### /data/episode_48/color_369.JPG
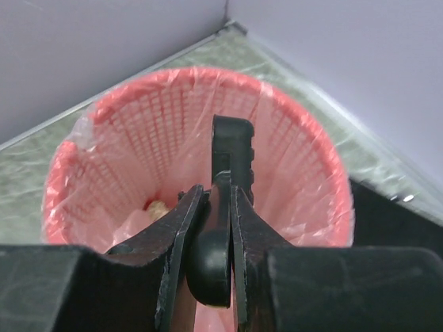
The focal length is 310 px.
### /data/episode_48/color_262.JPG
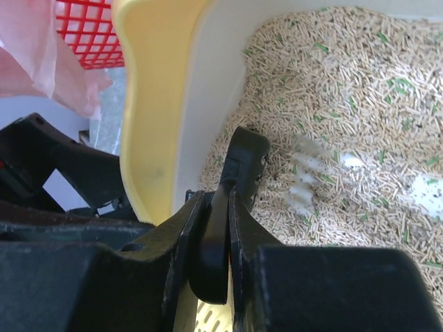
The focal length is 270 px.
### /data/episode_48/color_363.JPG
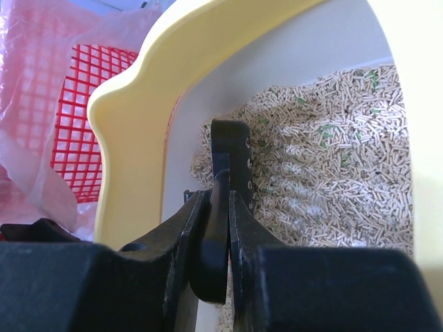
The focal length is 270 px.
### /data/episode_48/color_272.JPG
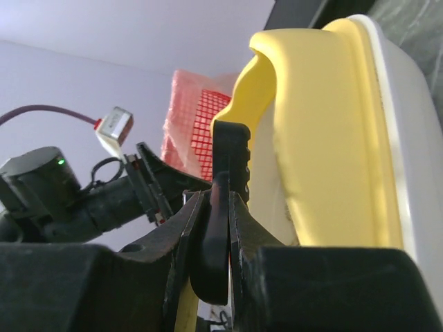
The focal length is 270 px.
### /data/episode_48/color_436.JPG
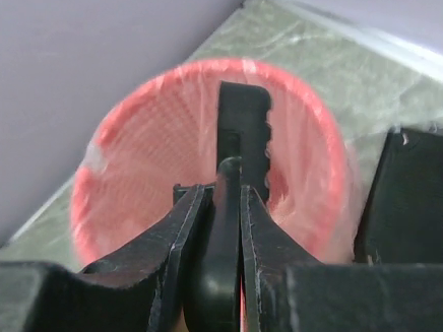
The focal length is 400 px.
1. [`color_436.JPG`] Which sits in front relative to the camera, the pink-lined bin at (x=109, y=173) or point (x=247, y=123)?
Point (x=247, y=123) is the nearer one.
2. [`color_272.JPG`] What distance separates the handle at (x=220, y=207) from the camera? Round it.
Approximately 5 inches.
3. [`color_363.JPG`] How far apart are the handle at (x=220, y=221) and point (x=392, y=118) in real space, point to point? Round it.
The distance is about 5 inches.
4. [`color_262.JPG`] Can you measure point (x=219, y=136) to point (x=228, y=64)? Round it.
The distance is about 3 inches.
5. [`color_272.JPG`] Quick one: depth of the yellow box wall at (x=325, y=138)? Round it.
8 inches.
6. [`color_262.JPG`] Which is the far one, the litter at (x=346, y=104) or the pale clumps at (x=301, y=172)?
Farther: the pale clumps
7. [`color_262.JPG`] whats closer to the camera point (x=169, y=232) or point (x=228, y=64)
Point (x=169, y=232) is in front.
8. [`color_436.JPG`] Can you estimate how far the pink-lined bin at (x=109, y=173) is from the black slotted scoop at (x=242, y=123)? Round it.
Looks like 10 inches.
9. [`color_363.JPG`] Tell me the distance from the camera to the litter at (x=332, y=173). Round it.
It's about 8 inches away.
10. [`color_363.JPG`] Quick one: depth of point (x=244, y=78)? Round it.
Somewhere near 9 inches.
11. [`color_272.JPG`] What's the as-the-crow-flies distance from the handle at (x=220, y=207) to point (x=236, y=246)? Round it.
I get 2 inches.
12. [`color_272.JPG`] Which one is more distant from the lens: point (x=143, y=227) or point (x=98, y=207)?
Point (x=143, y=227) is further away.
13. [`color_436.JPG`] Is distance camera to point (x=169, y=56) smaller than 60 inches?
Yes
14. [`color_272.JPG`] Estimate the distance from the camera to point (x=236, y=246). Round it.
The camera is 3 inches from point (x=236, y=246).
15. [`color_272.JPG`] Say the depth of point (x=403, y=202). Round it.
About 7 inches.
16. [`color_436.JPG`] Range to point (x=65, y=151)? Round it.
27 inches.
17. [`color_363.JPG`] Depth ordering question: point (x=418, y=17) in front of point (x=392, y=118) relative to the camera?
Yes
